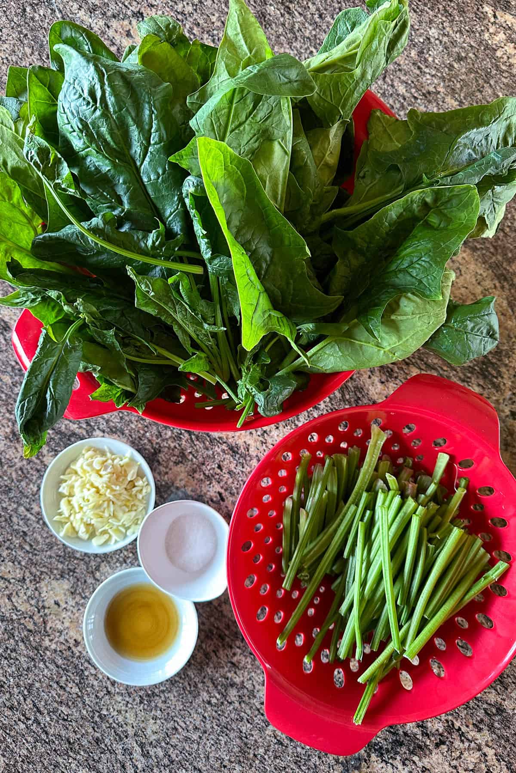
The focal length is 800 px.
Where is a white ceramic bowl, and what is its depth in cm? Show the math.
Location: (126, 664)
Edges: (87, 604), (182, 667)
Apparent span = √((182 − 87)² + (667 − 604)²) = 114 px
Physical span ≈ 8.4 cm
Depth = focal length × physical span / apparent span = 800 × 8.4 / 114 = 58.9 cm
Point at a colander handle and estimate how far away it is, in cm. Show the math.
Location: (449, 404)
Edges: (400, 386), (498, 424)
Apparent span = √((498 − 400)² + (424 − 386)²) = 105 px
Physical span ≈ 6.8 cm
Depth = focal length × physical span / apparent span = 800 × 6.8 / 105 = 51.8 cm
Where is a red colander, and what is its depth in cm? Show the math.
Location: (192, 394)
Edges: (65, 416), (390, 113)
Apparent span = √((390 − 65)² + (416 − 113)²) = 444 px
Physical span ≈ 27.5 cm
Depth = focal length × physical span / apparent span = 800 × 27.5 / 444 = 49.5 cm
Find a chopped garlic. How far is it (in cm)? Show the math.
Location: (102, 497)
Edges: (83, 539), (121, 456)
Apparent span = √((121 − 83)² + (539 − 456)²) = 91 px
Physical span ≈ 6.6 cm
Depth = focal length × physical span / apparent span = 800 × 6.6 / 91 = 58.0 cm
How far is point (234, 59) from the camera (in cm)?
40.7
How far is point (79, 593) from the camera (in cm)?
60.1
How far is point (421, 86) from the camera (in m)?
0.562
